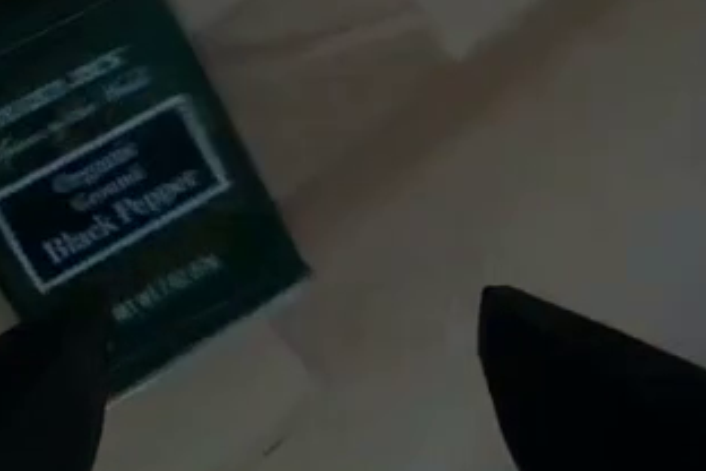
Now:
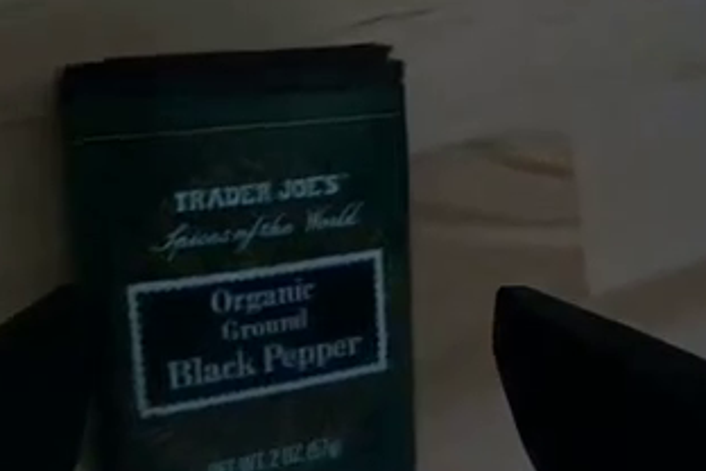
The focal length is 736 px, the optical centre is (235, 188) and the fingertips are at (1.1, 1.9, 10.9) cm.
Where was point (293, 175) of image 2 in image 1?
[76, 65]
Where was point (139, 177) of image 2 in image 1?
out of view
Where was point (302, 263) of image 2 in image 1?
[116, 130]
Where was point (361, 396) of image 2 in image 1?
[218, 214]
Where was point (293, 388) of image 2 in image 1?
[154, 228]
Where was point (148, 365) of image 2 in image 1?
[28, 252]
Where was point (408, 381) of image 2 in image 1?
[259, 189]
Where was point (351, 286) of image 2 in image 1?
[166, 132]
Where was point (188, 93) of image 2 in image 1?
out of view
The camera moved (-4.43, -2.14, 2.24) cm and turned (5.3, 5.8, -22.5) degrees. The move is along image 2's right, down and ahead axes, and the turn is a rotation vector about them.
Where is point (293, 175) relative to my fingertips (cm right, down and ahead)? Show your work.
In image 1: (76, 65)
Lens distortion: small
With the camera's turn undone = (76, 65) rotated by (-5.3, -5.8, 22.5) degrees = (48, 64)
Parallax in x = 48 - 293 = -245 px
Pixels from centre = 48 - 235 = -187 px
Depth = (focal length * move right - pixels from centre * move ahead) / parallax = (736 * (-4.43) - (-187) * 2.24) / (-245) = (-3260.48 - (-418.88)) / (-245) = -2841.6 / (-245) = 11.6 cm
Right of the camera = (x - centre x) * depth / focal length = (293 - 235) * 11.6 / 736 = 0.9 cm
Down from the camera = (y - centre y) * depth / focal length = (175 - 188) * 11.6 / 736 = -0.2 cm
From the fingertips = (right, down, depth) - fingertips = (0.9, -0.2, 11.6) - (1.1, 1.9, 10.9) = (-0.2, -2.1, 0.7) cm
Between the fingers? maybe
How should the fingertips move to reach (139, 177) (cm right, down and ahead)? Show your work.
In image 1: out of view, so can't triangulate
Depth by eye ~ 11.1 cm
Right of the camera = (x - centre x) * depth / focal length = (139 - 235) * 11.1 / 736 = -1.4 cm
Down from the camera = (y - centre y) * depth / focal length = (177 - 188) * 11.1 / 736 = -0.2 cm
From the fingertips = (right, down, depth) - fingertips = (-1.4, -0.2, 11.1) - (1.1, 1.9, 10.9) = (-2.5, -2.1, 0.2) cm
Between the fingers? no
